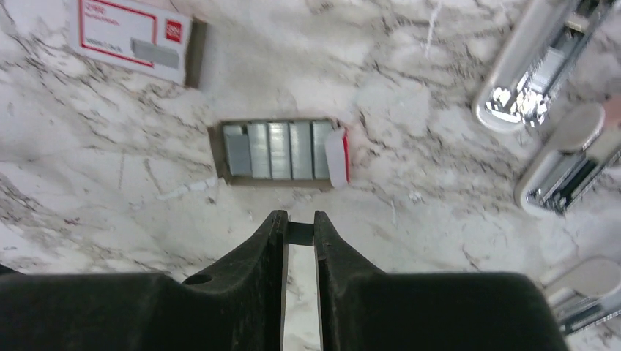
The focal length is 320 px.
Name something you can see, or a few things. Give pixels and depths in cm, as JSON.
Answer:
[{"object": "staples", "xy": [279, 151], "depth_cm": 19.4}]

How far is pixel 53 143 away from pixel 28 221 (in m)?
0.077

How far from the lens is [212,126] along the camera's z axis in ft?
0.631

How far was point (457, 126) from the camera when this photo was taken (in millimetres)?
181

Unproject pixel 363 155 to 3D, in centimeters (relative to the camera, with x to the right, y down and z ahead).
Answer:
(3.1, -1.3, 19.3)

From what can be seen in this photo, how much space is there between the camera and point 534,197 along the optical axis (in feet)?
0.593

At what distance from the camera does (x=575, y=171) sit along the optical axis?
166mm

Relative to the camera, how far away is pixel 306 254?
224 mm

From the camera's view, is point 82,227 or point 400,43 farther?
point 82,227

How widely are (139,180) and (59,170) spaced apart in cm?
6.2

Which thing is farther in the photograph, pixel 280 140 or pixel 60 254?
pixel 60 254

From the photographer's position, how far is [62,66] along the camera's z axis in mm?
197

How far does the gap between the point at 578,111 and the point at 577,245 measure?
87mm

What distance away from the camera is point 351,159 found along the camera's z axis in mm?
195

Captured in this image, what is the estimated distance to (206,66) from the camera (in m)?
0.186

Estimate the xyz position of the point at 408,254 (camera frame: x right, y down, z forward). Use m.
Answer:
(0.065, 0.052, 0.214)

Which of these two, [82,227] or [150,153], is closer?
[150,153]

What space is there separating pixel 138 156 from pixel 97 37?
0.075m
